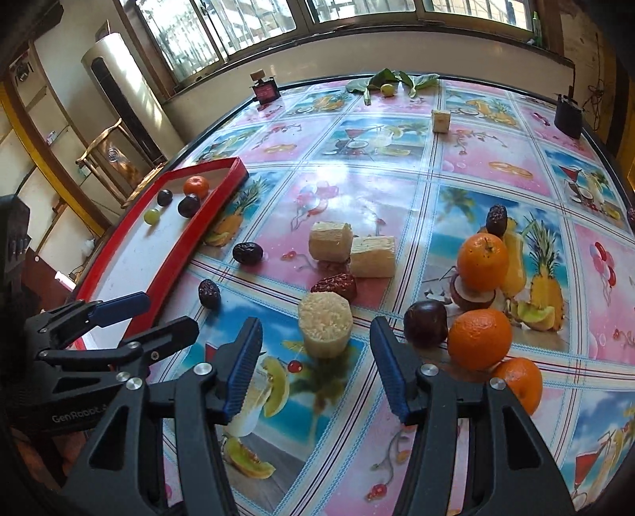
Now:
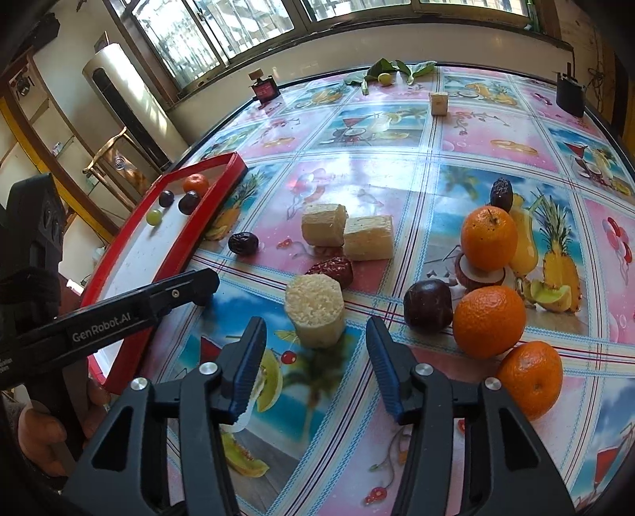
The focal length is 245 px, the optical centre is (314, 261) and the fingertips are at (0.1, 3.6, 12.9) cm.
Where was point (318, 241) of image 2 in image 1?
[323, 256]
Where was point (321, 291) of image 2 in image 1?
[331, 308]
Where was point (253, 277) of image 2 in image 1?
[258, 287]
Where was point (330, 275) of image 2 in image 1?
[337, 292]
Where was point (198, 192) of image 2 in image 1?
[198, 195]
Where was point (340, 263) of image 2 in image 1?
[346, 280]
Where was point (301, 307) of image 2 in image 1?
[314, 324]
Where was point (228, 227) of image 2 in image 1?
[229, 234]
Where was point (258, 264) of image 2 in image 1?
[262, 275]
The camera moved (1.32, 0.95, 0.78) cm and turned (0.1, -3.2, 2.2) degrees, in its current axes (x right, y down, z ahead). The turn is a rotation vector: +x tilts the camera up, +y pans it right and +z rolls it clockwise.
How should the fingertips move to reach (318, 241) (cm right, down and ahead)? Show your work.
In image 1: (323, 256)
Lens distortion: small
Corrected for the turn = (323, 256) rotated by (-0.1, 3.2, -2.2) degrees = (337, 256)
Parallax in x = 337 − 318 = 19 px
Pixels from centre = 337 − 314 = 23 px
Depth = (focal length × move right − pixels from centre × move ahead) ÷ parallax = (245 × 1.32 − 23 × 0.78) ÷ 19 = (323.4 − 17.94) ÷ 19 = 305.46 ÷ 19 = 16.1 cm
Right of the camera = (x − centre x) × depth ÷ focal length = (318 − 314) × 16.1 ÷ 245 = 0.3 cm
Down from the camera = (y − centre y) × depth ÷ focal length = (241 − 261) × 16.1 ÷ 245 = -1.3 cm
From the fingertips = (right, down, depth) − fingertips = (0.3, -1.3, 16.1) − (0.1, 3.6, 12.9) = (0.2, -4.9, 3.2) cm
Would the fingertips close on that exact spot? no
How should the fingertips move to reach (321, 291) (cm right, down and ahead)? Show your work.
In image 1: (331, 308)
Lens distortion: small
Corrected for the turn = (331, 308) rotated by (-0.1, 3.2, -2.2) degrees = (347, 308)
Parallax in x = 347 − 321 = 26 px
Pixels from centre = 347 − 314 = 33 px
Depth = (focal length × move right − pixels from centre × move ahead) ÷ parallax = (245 × 1.32 − 33 × 0.78) ÷ 26 = (323.4 − 25.74) ÷ 26 = 297.66 ÷ 26 = 11.4 cm
Right of the camera = (x − centre x) × depth ÷ focal length = (321 − 314) × 11.4 ÷ 245 = 0.3 cm
Down from the camera = (y − centre y) × depth ÷ focal length = (291 − 261) × 11.4 ÷ 245 = 1.4 cm
From the fingertips = (right, down, depth) − fingertips = (0.3, 1.4, 11.4) − (0.1, 3.6, 12.9) = (0.2, -2.2, -1.5) cm
Would the fingertips close on that exact spot? no
